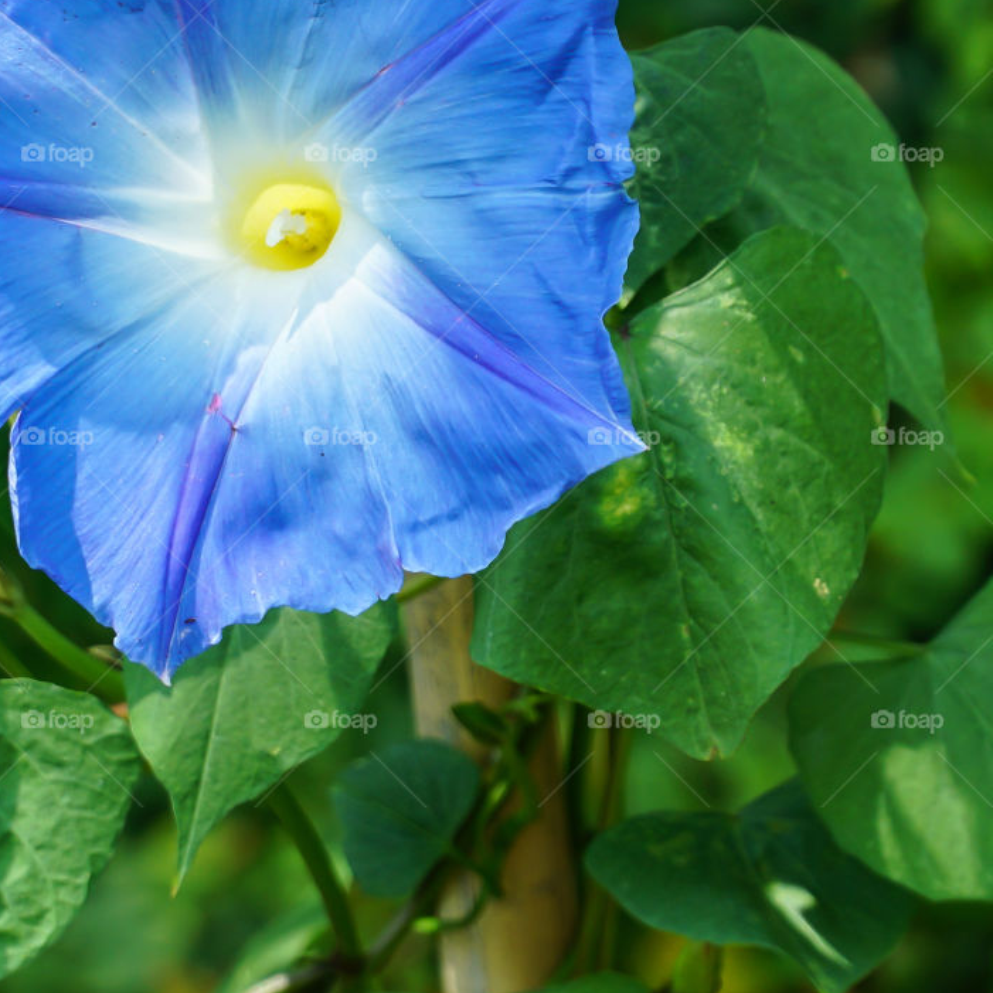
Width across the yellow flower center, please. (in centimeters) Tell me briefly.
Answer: In reality, the yellow flower center is 1.1 centimeters wide.
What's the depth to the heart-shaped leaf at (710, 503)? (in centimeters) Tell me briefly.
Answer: Relative to the camera, the heart-shaped leaf at (710, 503) sits at a depth of 23.3 centimeters.
